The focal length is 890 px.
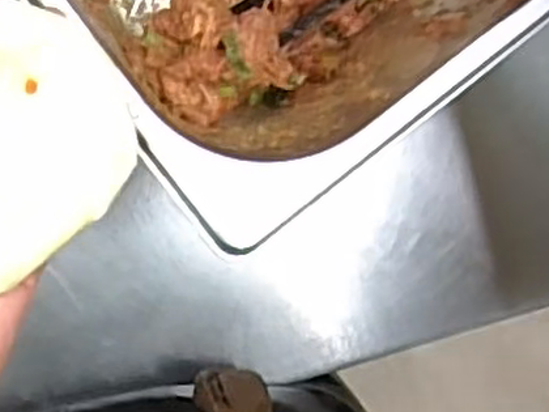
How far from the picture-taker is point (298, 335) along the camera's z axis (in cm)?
52.0

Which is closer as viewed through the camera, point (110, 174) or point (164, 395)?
point (110, 174)

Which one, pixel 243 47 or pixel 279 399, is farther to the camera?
pixel 279 399

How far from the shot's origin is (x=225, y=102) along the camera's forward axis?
0.39m

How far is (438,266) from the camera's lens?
0.53 meters

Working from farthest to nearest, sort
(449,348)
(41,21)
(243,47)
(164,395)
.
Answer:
(449,348) > (164,395) > (243,47) > (41,21)

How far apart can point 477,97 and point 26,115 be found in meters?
0.30

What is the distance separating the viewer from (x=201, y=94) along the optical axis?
38.4cm

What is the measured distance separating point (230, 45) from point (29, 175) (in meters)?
0.10

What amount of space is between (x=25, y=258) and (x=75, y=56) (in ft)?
0.24

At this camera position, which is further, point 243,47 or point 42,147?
point 243,47

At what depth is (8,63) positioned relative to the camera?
0.987 ft

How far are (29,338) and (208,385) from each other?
0.11 meters

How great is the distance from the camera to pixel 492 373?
1.58m

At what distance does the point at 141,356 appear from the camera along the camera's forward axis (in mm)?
500

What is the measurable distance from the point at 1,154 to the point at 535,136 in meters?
0.34

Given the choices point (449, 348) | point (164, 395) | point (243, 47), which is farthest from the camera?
point (449, 348)

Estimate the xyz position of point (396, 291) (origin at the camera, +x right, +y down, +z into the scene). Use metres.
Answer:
(0.069, 0.048, 0.525)

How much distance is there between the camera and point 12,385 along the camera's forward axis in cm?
48.5

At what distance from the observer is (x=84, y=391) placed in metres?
0.49

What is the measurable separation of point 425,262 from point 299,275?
0.07 m

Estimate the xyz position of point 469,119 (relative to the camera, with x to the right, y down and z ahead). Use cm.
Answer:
(11.4, -5.1, 53.1)

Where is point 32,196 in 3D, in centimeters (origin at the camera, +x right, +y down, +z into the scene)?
(-8.5, -0.3, 30.8)
